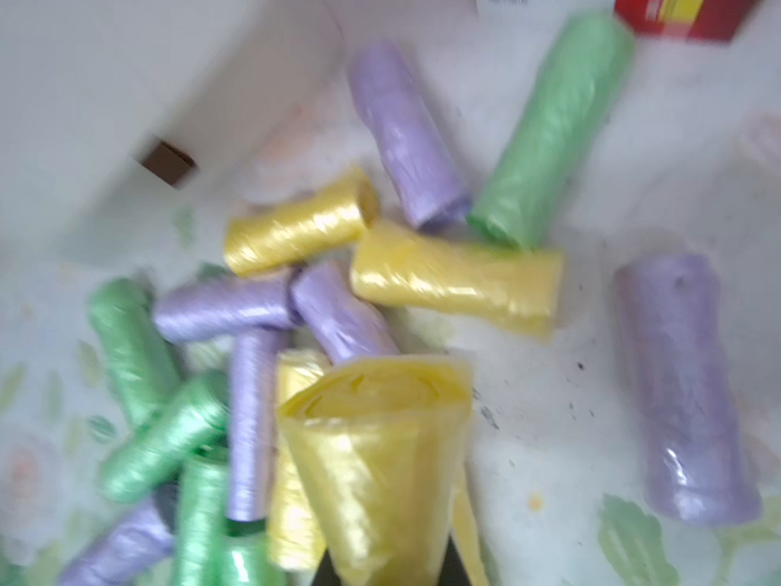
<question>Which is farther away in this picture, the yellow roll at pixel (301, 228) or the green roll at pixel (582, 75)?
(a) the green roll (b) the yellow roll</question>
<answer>b</answer>
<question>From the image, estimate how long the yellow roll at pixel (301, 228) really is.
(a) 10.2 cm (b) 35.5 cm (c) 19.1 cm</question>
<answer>a</answer>
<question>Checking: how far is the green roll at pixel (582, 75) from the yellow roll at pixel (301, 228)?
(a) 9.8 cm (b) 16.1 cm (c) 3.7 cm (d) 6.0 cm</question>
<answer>b</answer>
